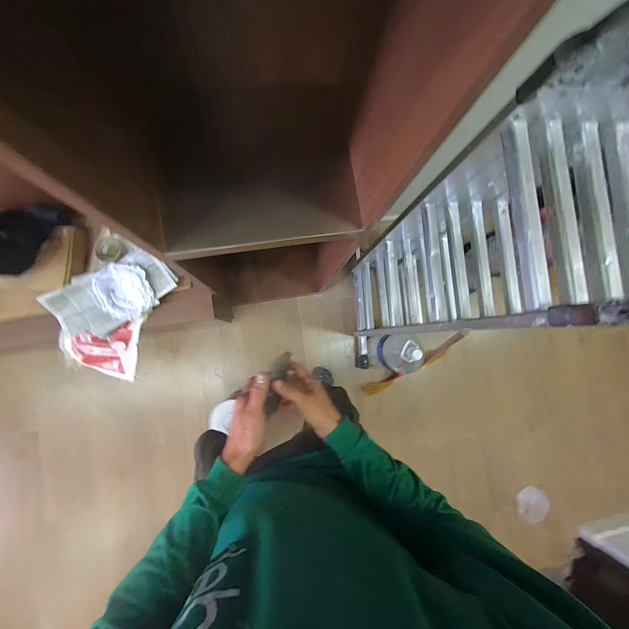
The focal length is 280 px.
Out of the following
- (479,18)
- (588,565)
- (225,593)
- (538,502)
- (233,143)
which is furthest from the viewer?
(588,565)

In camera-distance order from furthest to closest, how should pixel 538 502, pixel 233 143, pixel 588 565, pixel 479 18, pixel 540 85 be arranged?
pixel 588 565 → pixel 538 502 → pixel 233 143 → pixel 540 85 → pixel 479 18

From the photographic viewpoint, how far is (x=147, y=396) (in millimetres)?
1281

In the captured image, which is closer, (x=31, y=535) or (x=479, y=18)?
(x=479, y=18)

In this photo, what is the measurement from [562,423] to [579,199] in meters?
1.556

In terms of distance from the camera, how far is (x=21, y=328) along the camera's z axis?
1081 millimetres

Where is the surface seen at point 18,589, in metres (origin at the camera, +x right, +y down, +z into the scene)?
(-1.292, 1.202, 1.217)

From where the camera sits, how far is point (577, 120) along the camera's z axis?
45.7 cm

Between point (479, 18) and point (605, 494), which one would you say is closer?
point (479, 18)

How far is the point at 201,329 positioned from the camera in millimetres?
1337

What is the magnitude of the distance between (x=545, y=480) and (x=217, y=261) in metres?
2.008

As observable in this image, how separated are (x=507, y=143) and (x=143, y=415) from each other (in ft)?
5.128

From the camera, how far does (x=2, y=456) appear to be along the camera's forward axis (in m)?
1.216

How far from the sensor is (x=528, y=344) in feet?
4.803

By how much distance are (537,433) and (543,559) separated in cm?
62.5

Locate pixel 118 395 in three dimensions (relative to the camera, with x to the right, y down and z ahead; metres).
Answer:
(-0.891, 0.370, 1.270)

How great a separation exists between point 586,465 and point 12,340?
2729mm

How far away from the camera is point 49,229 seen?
0.842m

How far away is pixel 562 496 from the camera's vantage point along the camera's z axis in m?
1.461

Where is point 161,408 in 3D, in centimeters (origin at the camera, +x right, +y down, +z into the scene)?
(-70.8, 43.8, 129.3)

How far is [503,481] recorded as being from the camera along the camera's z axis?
4.716ft

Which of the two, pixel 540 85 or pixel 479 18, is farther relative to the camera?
pixel 540 85

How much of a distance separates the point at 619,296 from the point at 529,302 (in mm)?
137
